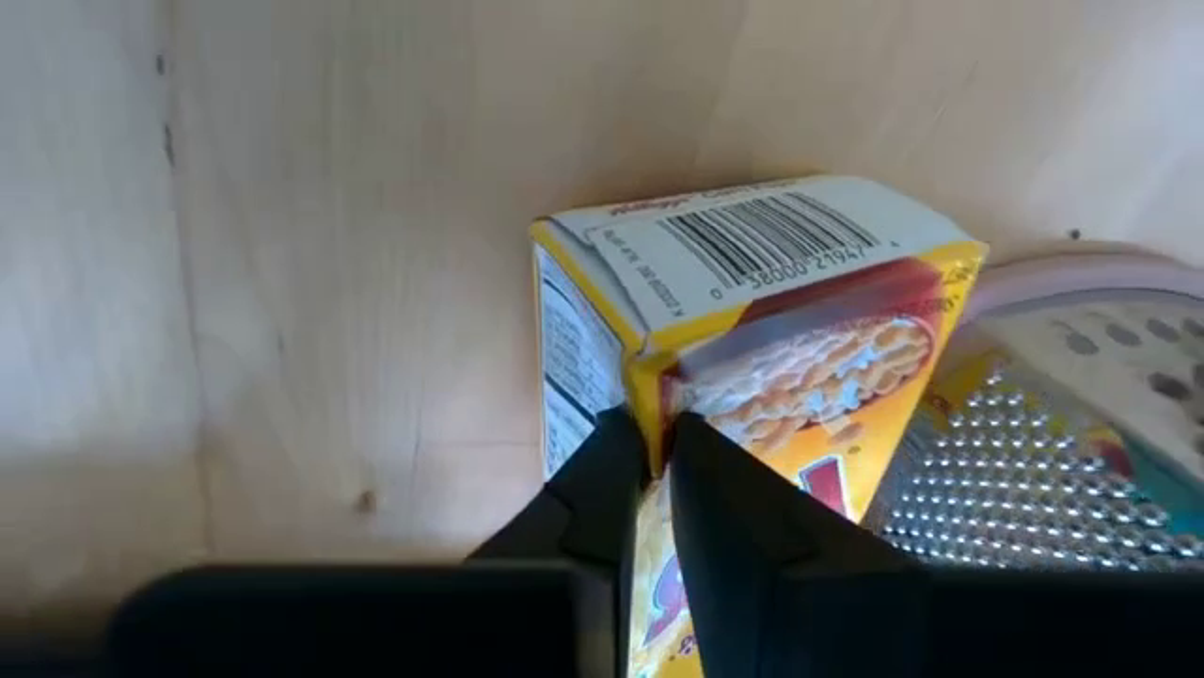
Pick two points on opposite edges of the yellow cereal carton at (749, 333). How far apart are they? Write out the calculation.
Actual span ≈ 8.0 cm
Edge pixels: (539, 303), (936, 360)
Span in pixels = sqrt((936 - 539)^2 + (360 - 303)^2) = 401 px
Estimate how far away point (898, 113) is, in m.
0.134
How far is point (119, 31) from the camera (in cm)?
9.2
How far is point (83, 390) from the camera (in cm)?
12.2
